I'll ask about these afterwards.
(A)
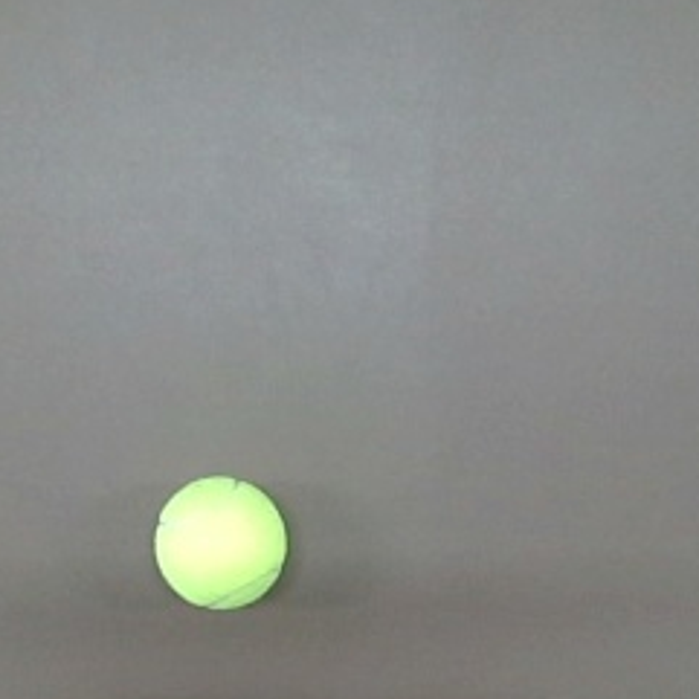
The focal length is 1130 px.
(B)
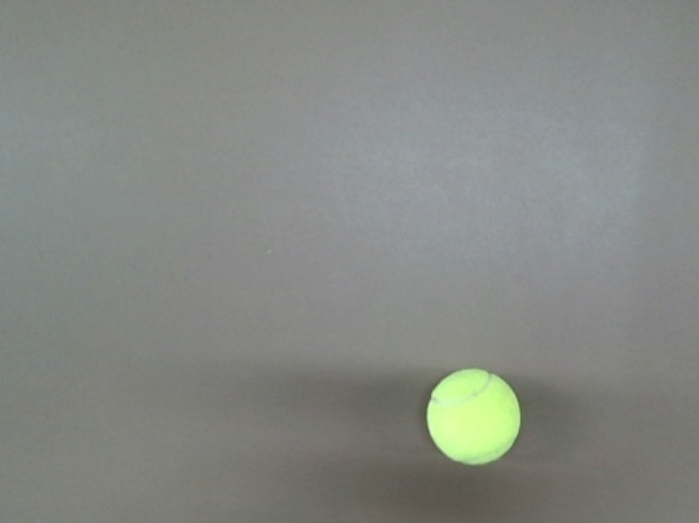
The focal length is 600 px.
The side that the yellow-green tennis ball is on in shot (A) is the left.
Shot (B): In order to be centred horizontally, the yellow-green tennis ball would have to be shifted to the left.
